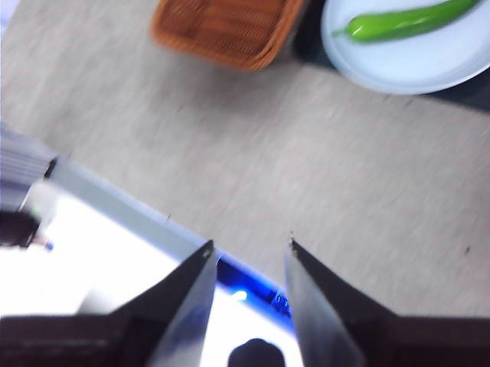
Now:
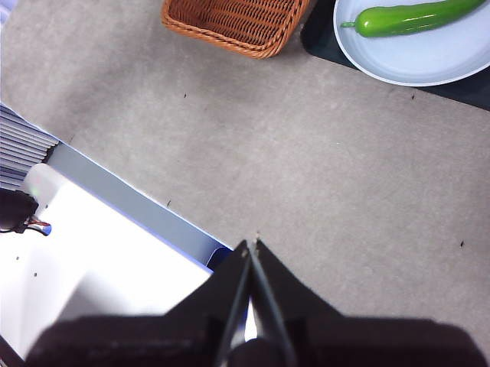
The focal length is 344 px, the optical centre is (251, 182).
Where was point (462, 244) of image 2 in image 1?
[467, 249]
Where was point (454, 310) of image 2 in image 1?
hidden
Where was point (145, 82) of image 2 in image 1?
[139, 96]
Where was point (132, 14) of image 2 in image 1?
[124, 28]
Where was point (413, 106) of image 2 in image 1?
[411, 112]
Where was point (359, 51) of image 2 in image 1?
[351, 59]
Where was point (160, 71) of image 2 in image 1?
[154, 85]
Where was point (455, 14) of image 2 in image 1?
[449, 17]
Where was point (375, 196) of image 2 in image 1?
[376, 204]
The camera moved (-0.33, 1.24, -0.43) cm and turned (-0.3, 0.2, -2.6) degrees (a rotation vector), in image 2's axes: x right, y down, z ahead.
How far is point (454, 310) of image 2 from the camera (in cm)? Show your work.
In image 1: hidden, so can't triangulate
Estimated depth ≈ 33.1 cm
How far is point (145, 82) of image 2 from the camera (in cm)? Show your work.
In image 1: (139, 96)
Lens distortion: small
With the camera's turn undone = (139, 96) rotated by (0.3, -0.2, 2.6) degrees = (142, 89)
Shift in y = 89 − 82 = 7 px, too small to triangulate
Estimated depth ≈ 53.3 cm
